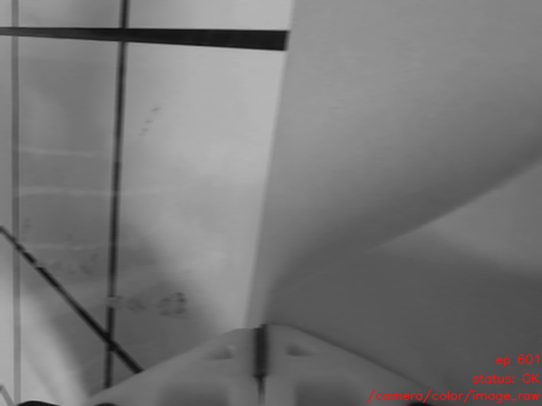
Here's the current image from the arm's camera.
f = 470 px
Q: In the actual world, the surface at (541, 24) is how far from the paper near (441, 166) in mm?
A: Approx. 21 mm
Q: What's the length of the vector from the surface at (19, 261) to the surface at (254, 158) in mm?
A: Approx. 175 mm
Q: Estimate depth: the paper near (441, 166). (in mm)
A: Approx. 66 mm
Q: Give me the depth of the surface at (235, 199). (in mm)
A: Approx. 104 mm
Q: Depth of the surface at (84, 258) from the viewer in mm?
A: Approx. 166 mm
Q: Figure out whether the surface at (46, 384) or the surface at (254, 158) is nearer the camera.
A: The surface at (254, 158)
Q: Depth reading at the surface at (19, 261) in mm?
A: Approx. 221 mm
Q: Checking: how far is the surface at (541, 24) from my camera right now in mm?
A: Approx. 56 mm
